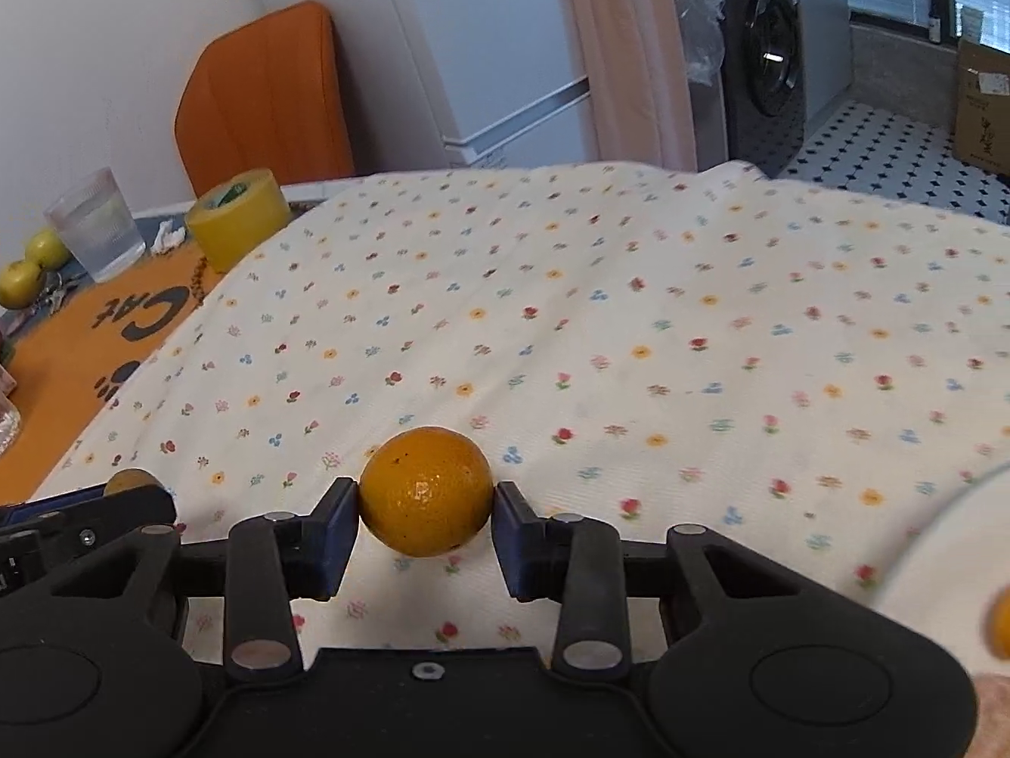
The span of the round orange at [426, 487] from edge to edge is 0.033 metres.
